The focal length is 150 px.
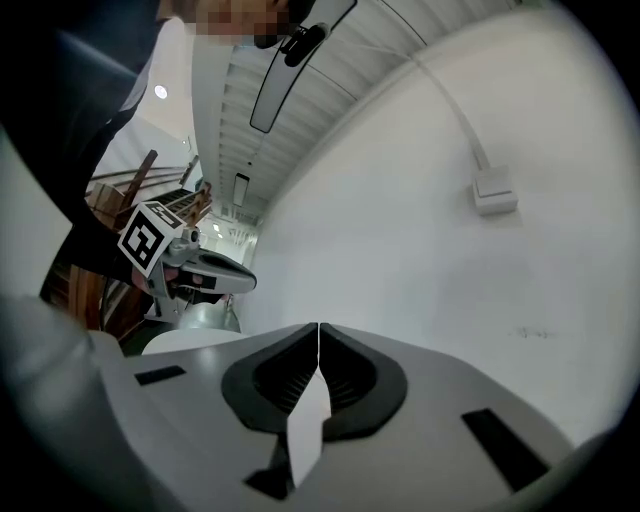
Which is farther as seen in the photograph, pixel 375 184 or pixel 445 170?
pixel 375 184

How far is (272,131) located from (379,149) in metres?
1.414

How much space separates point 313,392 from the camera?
0.406m

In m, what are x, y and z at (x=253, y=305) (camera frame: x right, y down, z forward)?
(-0.795, 0.645, 1.685)

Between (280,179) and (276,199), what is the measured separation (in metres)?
0.338

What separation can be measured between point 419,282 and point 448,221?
0.504ft

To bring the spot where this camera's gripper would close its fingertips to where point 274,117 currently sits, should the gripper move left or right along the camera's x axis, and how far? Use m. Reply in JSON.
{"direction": "left", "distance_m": 0.328}

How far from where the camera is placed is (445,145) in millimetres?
299

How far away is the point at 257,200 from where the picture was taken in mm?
2944

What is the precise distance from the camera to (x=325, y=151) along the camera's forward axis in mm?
1091

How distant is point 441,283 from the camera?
0.262m

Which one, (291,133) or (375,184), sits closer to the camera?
(375,184)

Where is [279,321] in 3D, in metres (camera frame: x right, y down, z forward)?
(-0.258, 0.448, 0.909)

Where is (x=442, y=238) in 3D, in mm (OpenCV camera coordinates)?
(272, -30, 282)

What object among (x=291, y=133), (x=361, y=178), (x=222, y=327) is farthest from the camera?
(x=222, y=327)

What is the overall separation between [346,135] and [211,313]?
12.793 ft

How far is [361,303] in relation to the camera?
43.0 centimetres

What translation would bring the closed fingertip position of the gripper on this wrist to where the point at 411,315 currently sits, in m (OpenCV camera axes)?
(0.213, 0.090, 0.190)

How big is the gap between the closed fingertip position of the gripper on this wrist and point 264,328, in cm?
126.9

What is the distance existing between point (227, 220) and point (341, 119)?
4.221 m

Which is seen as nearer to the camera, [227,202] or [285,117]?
[285,117]

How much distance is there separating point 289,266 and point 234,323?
269.7 cm

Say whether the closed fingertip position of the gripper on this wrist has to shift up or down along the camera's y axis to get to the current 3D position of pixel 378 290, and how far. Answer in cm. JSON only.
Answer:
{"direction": "down", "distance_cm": 5.2}

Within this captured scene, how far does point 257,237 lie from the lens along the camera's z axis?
2923 millimetres

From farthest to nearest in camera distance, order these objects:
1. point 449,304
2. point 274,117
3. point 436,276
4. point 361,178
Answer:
point 274,117
point 361,178
point 436,276
point 449,304

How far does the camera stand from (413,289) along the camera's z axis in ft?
1.023

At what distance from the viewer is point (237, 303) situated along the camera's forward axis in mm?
2987
